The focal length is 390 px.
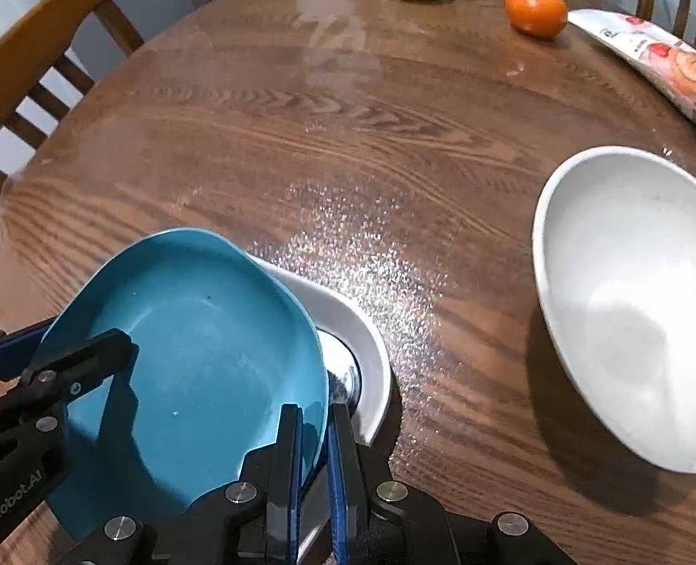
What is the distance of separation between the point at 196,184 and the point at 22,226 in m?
0.193

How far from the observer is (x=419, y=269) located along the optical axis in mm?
195

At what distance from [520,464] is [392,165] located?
0.177 meters

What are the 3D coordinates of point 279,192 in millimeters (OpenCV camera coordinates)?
(-40, -54, 230)

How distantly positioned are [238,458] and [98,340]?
7.1cm

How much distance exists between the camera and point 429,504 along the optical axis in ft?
0.229

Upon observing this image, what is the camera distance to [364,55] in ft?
0.974

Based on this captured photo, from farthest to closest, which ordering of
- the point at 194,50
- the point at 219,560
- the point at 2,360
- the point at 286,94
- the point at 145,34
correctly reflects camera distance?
the point at 145,34 → the point at 194,50 → the point at 286,94 → the point at 2,360 → the point at 219,560

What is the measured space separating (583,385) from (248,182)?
8.38 inches

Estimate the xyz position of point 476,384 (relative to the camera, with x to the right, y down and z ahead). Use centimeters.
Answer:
(5.8, 4.4, 16.5)

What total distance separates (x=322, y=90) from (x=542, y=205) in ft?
0.675

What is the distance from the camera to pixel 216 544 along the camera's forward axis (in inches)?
2.16

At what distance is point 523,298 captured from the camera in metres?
0.182

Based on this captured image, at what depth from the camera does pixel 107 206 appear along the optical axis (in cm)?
25.0

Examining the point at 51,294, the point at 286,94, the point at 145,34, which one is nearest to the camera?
the point at 51,294

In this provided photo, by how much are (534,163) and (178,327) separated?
0.728 feet

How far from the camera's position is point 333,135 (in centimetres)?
24.9

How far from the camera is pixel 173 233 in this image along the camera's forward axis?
0.151 meters

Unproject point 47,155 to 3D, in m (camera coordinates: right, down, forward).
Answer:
(-0.312, -0.144, 0.312)

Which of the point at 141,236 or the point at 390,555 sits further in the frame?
the point at 141,236

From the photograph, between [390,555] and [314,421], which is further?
[314,421]

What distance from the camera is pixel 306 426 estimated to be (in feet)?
0.408
